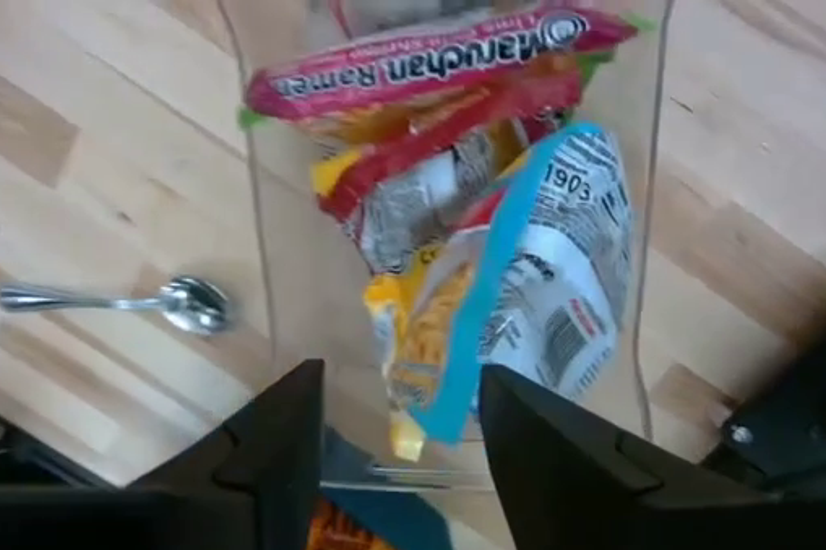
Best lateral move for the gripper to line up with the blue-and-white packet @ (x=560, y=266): right.
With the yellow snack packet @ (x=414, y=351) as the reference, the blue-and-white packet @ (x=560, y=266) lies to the right in the picture.
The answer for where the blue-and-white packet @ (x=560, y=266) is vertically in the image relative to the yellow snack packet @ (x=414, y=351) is up.
